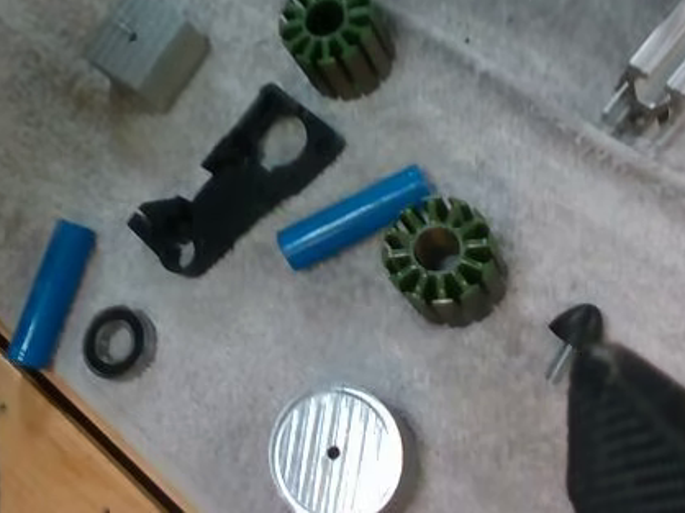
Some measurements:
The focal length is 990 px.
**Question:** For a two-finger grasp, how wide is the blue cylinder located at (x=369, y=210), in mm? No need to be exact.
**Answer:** 17

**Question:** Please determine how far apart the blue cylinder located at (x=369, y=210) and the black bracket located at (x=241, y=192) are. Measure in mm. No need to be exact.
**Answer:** 64

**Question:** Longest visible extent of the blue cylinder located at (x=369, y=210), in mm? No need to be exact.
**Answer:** 63

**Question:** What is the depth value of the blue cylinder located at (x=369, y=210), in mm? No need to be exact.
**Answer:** 389

